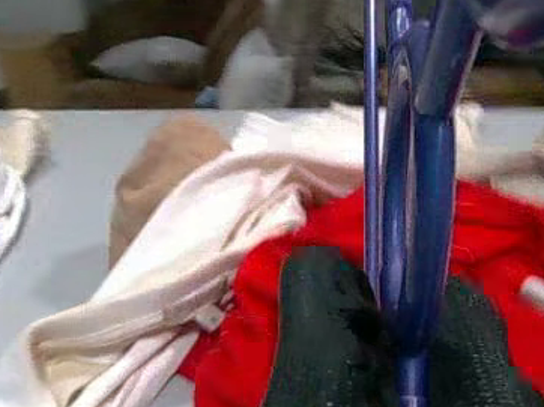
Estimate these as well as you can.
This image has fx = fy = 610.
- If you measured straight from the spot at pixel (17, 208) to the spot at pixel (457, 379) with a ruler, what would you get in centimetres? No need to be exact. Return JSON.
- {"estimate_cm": 52}
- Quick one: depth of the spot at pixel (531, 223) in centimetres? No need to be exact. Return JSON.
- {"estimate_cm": 35}
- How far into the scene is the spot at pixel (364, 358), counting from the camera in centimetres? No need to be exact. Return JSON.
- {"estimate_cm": 7}
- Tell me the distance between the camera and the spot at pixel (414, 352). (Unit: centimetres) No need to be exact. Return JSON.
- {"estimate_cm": 7}
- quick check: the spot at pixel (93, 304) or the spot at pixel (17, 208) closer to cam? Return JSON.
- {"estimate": "spot at pixel (93, 304)"}
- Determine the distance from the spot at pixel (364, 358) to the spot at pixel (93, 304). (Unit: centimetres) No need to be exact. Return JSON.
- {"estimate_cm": 27}
